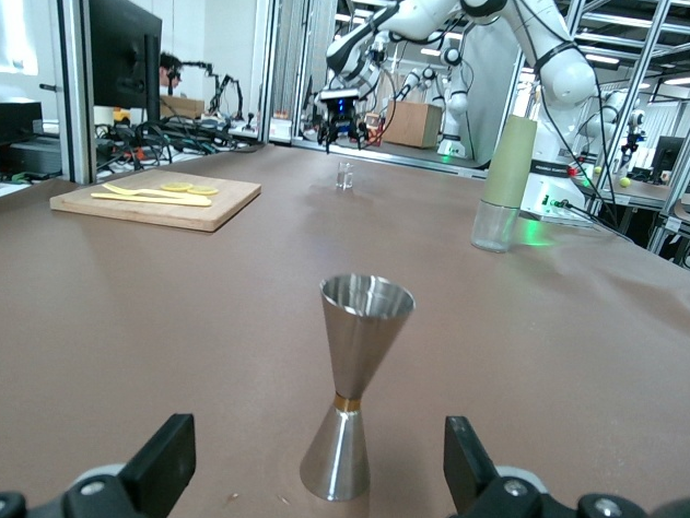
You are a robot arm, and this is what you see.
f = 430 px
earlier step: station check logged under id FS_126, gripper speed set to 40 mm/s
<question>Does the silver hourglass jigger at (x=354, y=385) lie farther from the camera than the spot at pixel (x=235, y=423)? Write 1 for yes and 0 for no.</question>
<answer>0</answer>
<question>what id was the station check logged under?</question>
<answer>it was FS_126</answer>
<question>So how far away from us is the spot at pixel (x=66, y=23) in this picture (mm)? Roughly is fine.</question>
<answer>666</answer>
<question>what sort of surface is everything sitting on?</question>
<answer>a smooth brown tabletop</answer>
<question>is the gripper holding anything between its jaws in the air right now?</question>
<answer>no, nothing is being held up in the air.</answer>
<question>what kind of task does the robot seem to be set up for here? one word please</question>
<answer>bartending</answer>
